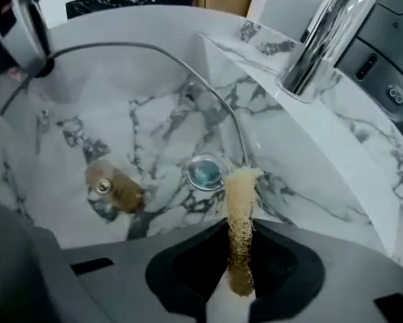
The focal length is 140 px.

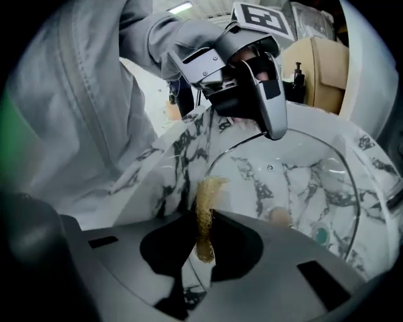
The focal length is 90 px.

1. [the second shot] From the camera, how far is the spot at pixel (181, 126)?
11.1 cm.
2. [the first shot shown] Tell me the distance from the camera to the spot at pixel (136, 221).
16.3 cm.
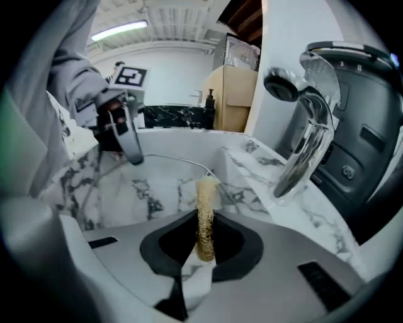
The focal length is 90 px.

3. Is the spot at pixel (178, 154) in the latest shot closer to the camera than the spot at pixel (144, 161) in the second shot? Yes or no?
No.
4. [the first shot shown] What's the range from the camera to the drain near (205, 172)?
20.5 cm.
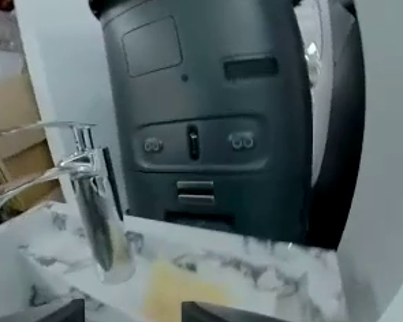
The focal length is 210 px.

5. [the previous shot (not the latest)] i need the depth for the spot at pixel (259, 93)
47.7 cm.
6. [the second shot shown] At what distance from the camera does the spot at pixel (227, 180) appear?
23.4 cm.
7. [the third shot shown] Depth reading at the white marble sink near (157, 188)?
27.9 cm.
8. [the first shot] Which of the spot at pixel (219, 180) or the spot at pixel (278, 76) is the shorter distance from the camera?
The spot at pixel (278, 76).
